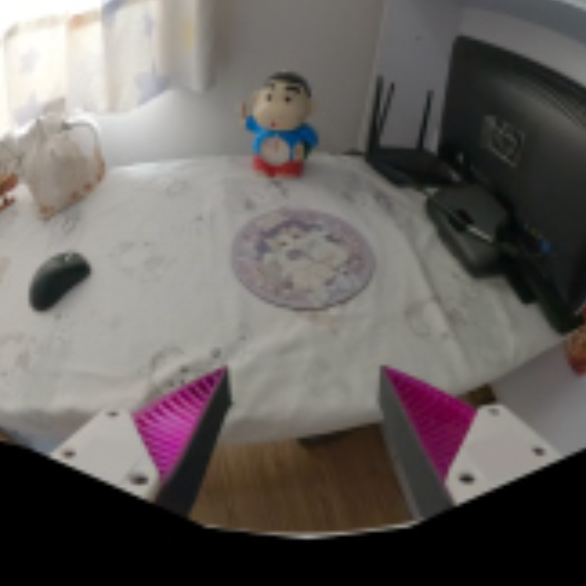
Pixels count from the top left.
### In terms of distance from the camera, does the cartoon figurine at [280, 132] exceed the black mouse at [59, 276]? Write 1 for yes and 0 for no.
1

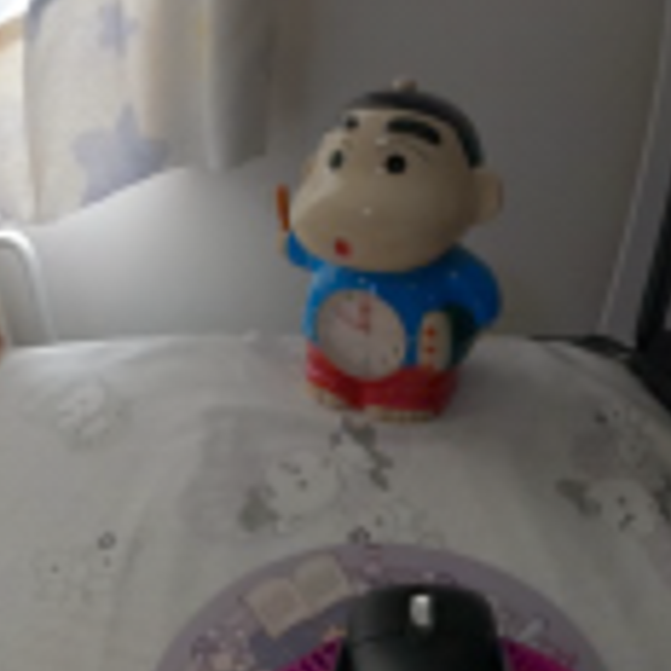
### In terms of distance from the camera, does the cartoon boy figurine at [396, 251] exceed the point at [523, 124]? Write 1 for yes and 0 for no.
0

